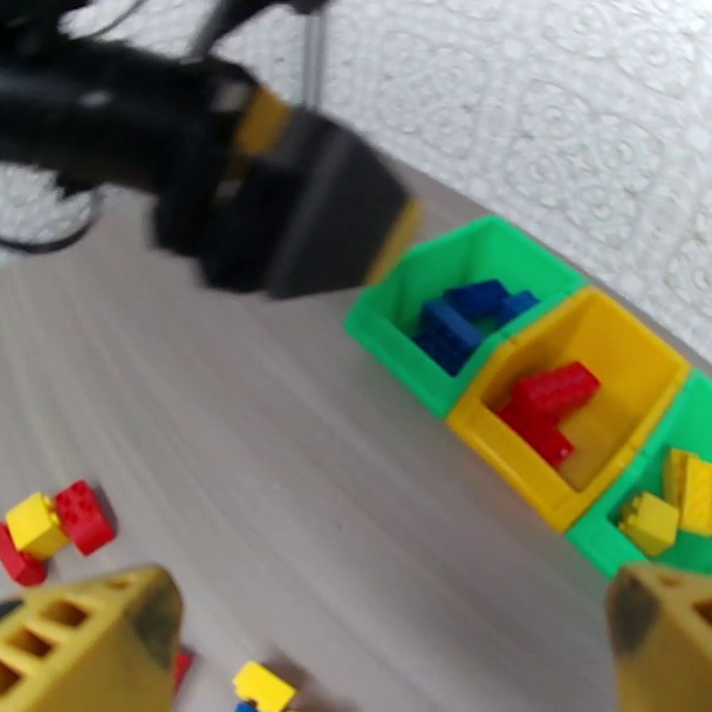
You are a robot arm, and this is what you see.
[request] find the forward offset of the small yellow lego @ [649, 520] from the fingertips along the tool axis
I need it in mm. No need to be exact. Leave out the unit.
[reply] 164
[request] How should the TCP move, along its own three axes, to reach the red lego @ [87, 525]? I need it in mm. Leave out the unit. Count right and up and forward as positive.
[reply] [-219, -141, 132]
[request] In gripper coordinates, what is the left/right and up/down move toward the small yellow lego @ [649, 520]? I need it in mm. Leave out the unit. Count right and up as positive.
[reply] [182, -162]
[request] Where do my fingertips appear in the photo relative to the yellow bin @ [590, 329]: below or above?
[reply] below
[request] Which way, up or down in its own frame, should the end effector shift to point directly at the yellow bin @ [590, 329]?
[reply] down
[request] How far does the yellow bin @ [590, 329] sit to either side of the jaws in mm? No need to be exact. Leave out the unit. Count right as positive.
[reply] 172
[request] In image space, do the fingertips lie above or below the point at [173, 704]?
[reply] above
